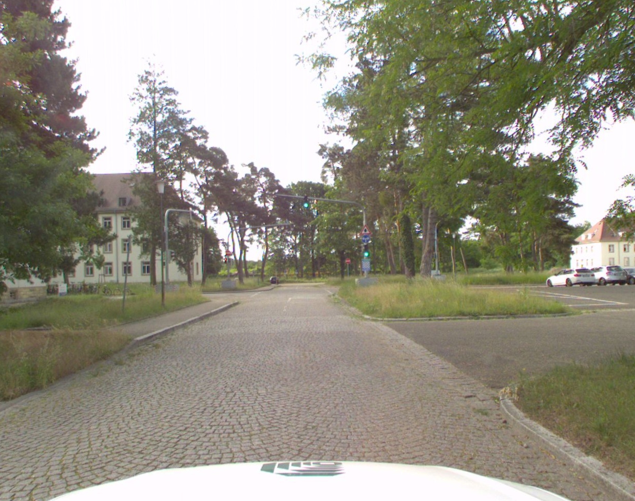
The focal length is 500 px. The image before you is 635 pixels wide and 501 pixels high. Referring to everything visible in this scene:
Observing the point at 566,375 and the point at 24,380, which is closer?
the point at 566,375

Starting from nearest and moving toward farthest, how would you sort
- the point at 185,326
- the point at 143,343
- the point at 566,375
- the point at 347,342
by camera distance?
1. the point at 566,375
2. the point at 347,342
3. the point at 143,343
4. the point at 185,326

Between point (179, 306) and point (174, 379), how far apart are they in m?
15.8

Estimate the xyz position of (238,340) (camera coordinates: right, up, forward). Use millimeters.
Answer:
(-1914, -2109, 11611)

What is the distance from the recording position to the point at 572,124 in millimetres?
5024

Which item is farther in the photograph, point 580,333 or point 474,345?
point 580,333

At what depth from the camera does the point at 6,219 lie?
1027 cm

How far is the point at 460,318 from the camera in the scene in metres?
16.2

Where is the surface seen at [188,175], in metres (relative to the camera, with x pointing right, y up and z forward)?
(-13.22, 7.41, 50.14)

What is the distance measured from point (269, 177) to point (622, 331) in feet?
229

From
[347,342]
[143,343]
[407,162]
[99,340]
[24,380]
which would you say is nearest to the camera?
[24,380]

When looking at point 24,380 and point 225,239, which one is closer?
point 24,380

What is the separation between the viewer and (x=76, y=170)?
9.29 meters

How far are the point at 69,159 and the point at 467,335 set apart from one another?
30.1 ft

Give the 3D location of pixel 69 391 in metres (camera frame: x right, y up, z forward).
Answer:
(-3.58, -2.01, 6.91)

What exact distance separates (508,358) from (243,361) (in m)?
4.55

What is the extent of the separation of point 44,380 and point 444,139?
6.66 m

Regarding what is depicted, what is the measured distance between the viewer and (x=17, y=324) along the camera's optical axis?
13590 mm

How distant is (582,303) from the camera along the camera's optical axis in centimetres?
2055

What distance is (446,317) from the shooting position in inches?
640

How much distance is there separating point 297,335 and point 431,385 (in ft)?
18.3

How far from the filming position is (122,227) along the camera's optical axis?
7533 centimetres

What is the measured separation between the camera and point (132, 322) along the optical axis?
15.6 m
